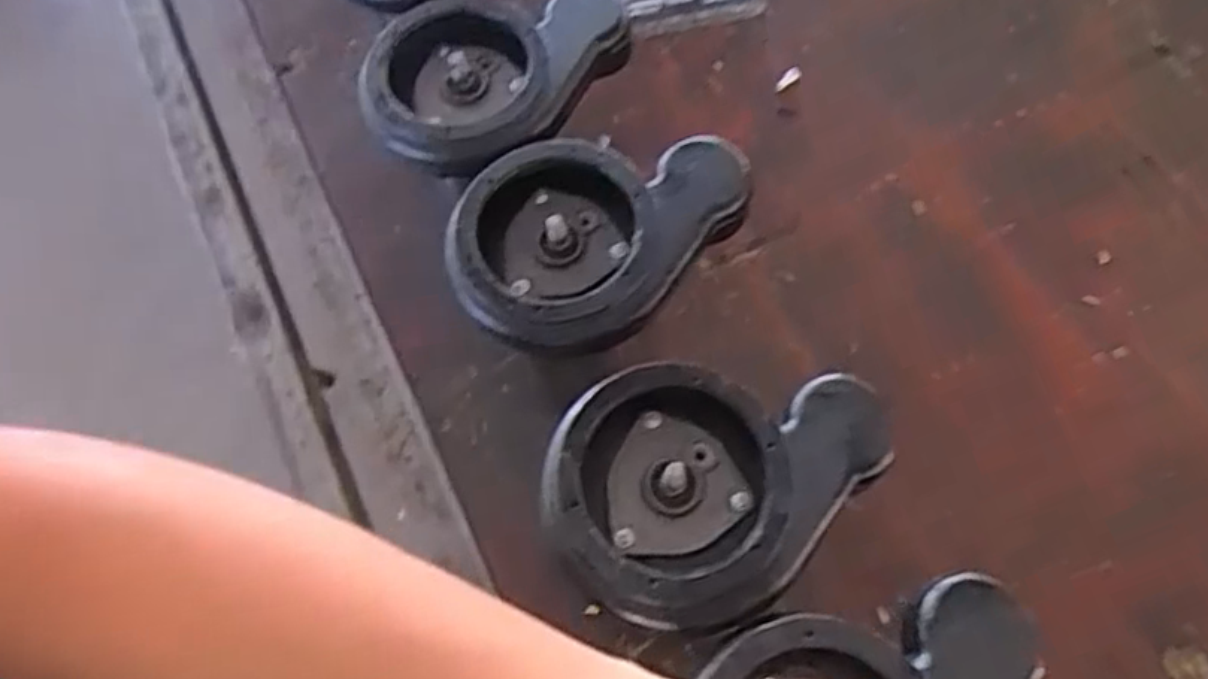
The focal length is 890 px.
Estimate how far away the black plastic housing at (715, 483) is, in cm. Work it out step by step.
Edge pixels: (544, 461), (893, 461)
True span ≈ 16.3 cm
Span in pixels = 893 - 544 = 349 px
Depth = focal length × true span / span in pixels = 890 × 16.3 / 349 = 41.6 cm
